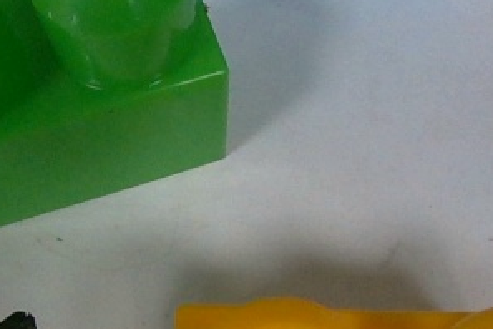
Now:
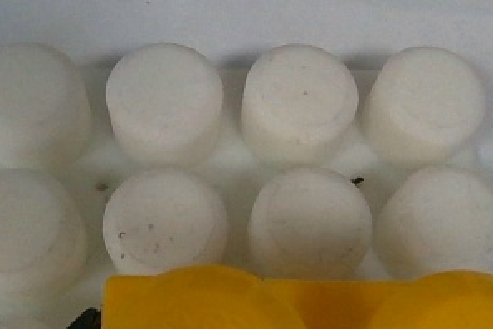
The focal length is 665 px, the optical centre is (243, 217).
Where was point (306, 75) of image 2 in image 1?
out of view
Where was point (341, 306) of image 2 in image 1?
moved
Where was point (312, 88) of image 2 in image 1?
out of view
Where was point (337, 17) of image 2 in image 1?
out of view
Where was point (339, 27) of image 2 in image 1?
out of view
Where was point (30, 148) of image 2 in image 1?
out of view
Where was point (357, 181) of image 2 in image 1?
out of view
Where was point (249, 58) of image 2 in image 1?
out of view
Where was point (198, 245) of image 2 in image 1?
out of view
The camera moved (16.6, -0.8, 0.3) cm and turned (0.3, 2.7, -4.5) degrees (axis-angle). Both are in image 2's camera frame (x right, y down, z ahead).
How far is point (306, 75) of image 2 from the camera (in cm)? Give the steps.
In image 1: out of view, so can't triangulate
Estimated depth ~ 15.4 cm
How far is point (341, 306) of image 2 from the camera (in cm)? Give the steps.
In image 1: it moved, so can't triangulate
Estimated depth ~ 8.9 cm
